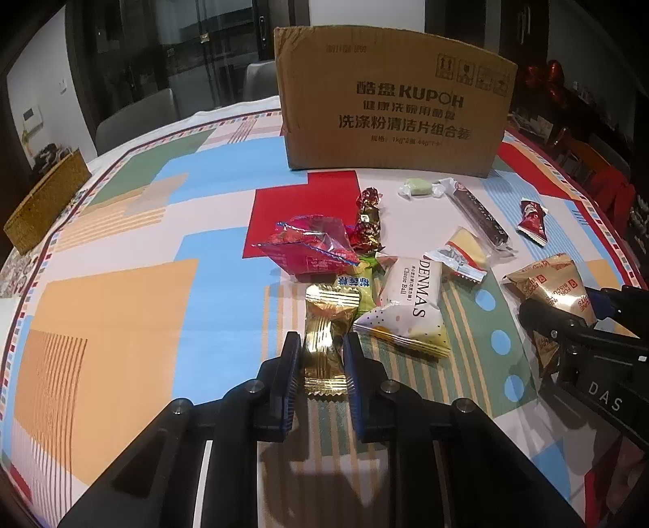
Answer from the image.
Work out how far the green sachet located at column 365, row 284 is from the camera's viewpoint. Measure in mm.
139

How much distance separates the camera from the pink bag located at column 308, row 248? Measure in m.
0.129

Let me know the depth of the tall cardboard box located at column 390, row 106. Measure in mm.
181

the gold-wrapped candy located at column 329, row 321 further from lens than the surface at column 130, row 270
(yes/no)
No

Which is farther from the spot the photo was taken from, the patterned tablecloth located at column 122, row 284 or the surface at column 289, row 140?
surface at column 289, row 140

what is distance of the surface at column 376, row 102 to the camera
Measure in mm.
179

